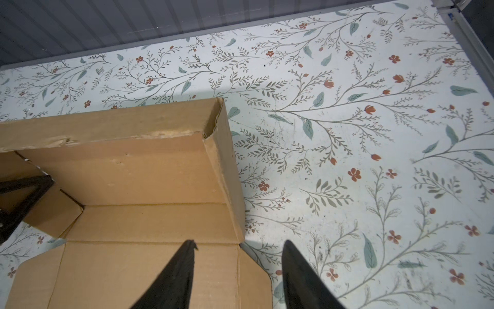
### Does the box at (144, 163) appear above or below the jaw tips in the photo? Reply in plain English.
In the photo, the box at (144, 163) is above the jaw tips.

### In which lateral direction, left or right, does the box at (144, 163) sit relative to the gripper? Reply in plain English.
The box at (144, 163) is positioned to the gripper's left.

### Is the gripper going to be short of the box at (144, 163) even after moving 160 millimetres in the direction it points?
nope

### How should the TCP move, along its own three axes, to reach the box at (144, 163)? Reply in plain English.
Measured from the fingertips in the end effector's frame, the box at (144, 163) lies 110 millimetres to the left, 20 millimetres down and 120 millimetres forward.

